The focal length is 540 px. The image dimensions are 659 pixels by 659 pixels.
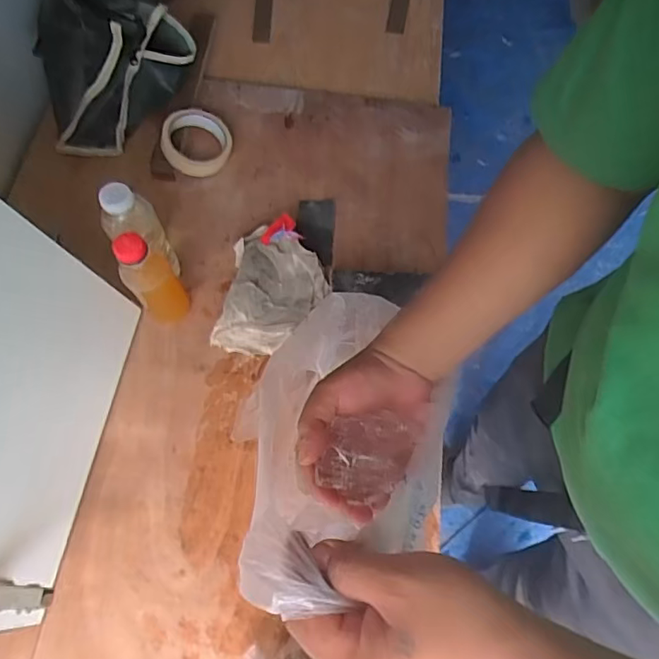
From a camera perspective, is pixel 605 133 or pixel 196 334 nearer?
pixel 605 133

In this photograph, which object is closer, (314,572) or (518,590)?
(314,572)

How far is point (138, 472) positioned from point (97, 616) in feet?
0.462

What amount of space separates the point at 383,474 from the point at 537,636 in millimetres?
154

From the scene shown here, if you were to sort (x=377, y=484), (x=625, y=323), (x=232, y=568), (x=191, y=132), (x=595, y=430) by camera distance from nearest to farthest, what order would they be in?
(x=625, y=323) < (x=595, y=430) < (x=377, y=484) < (x=232, y=568) < (x=191, y=132)

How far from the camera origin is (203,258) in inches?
28.37

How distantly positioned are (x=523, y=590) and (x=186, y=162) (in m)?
0.802

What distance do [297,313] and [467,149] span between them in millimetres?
1052

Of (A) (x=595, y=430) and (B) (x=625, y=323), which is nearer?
(B) (x=625, y=323)

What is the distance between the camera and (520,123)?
4.973 feet

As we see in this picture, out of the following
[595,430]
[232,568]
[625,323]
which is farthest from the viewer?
[232,568]

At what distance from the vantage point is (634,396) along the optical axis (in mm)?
298

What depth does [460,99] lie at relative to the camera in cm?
145.9

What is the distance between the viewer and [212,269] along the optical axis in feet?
2.356

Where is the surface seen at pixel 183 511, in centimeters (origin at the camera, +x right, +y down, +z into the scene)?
(-16.0, 19.8, 61.8)

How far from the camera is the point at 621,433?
31.1 centimetres

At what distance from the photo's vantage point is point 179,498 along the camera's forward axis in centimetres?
62.2

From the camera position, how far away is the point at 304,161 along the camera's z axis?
77.7 centimetres

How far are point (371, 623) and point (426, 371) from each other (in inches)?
8.29

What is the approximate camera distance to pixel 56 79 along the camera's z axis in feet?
2.576

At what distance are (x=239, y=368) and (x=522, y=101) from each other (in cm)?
126.5

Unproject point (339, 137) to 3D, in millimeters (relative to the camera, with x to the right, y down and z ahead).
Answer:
(14, -290, 790)

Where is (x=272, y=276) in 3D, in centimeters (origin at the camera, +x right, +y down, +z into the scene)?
(-7.3, -7.0, 69.4)
